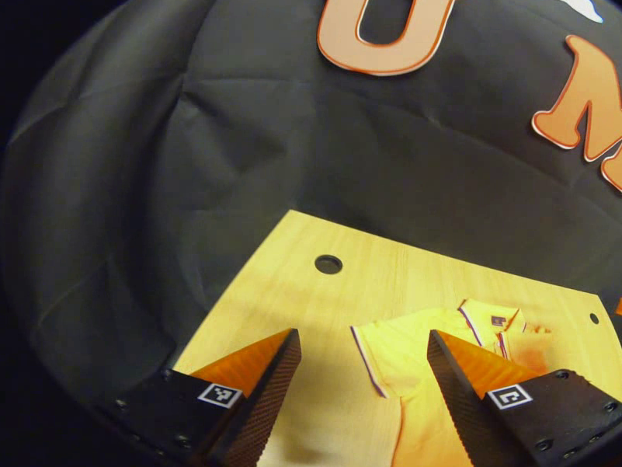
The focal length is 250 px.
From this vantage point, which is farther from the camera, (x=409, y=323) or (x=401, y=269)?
(x=401, y=269)

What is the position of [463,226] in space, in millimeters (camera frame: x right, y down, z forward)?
(345, -17, 488)

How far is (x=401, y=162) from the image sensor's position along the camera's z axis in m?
0.467

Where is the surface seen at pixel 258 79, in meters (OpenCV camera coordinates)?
(-0.131, -0.359, 0.423)

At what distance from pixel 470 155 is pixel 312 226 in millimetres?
407

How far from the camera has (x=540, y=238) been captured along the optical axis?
39.2 cm

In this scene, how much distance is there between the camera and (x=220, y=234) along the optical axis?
0.653m

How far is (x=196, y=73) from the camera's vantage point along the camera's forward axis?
393 mm

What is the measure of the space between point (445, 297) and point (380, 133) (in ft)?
1.350

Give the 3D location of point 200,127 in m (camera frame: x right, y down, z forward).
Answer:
(-0.266, -0.265, 0.482)

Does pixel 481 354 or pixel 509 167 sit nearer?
pixel 481 354

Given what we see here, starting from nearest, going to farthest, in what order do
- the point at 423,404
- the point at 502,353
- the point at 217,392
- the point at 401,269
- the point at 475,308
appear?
the point at 217,392 → the point at 423,404 → the point at 502,353 → the point at 475,308 → the point at 401,269

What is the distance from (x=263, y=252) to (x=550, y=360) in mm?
680

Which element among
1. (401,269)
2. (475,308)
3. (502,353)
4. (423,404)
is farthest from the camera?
(401,269)

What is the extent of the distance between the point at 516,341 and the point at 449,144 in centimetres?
47.7

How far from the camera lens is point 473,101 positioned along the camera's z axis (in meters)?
0.316

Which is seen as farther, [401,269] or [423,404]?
[401,269]

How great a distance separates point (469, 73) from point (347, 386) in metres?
0.619

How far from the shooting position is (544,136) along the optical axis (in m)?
0.270

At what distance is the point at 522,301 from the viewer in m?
0.419

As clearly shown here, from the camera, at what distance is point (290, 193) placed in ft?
1.980

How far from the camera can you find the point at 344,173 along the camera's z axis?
536 mm

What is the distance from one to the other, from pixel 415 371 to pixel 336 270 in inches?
10.73
